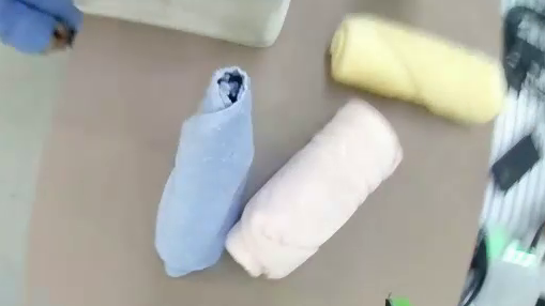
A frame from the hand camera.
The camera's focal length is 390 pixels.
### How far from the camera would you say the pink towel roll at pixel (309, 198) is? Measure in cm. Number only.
39.2

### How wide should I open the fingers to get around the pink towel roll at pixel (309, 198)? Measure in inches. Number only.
3.5

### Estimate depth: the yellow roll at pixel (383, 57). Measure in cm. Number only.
39.2

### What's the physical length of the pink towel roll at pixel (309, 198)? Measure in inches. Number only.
8.6

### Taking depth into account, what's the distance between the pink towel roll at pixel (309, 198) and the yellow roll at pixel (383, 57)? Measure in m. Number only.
0.183

